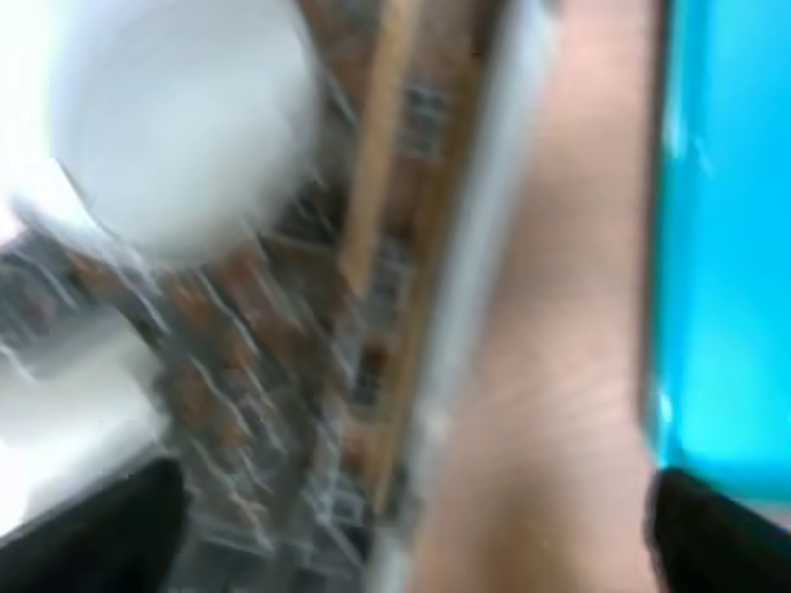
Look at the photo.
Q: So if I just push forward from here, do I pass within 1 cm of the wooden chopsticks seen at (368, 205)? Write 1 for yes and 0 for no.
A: 0
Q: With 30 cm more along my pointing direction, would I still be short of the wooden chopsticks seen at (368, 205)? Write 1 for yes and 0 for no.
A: 0
